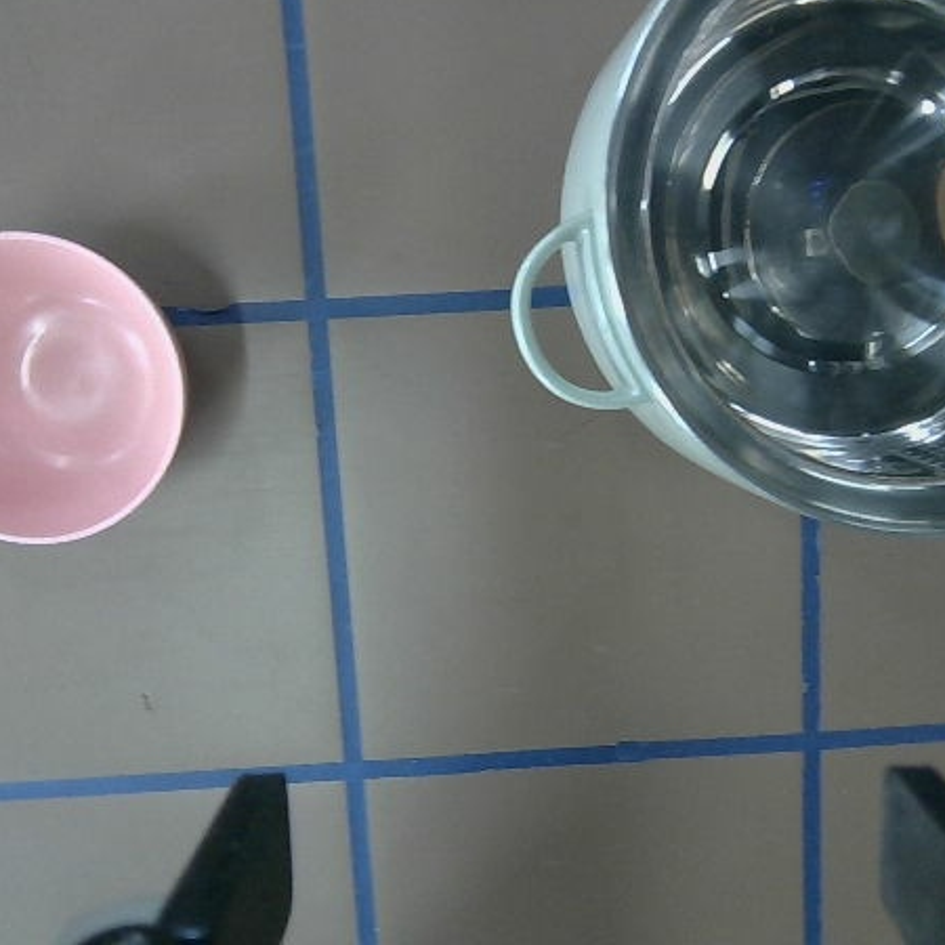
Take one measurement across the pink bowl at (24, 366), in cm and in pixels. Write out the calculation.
Physical size ≈ 13.3 cm
Edges: (26, 234), (26, 542)
Apparent size = 542 - 234 = 308 px
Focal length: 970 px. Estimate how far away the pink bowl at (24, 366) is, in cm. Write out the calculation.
Distance from the camera = focal length · physical size / apparent size = 970 · 13.3 / 308 = 41.9 cm
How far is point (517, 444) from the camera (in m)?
0.482
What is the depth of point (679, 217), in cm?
42.3
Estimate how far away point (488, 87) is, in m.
0.455
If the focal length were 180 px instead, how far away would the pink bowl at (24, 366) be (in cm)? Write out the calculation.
Distance from the camera = focal length · physical size / apparent size = 180 · 13.3 / 308 = 7.8 cm
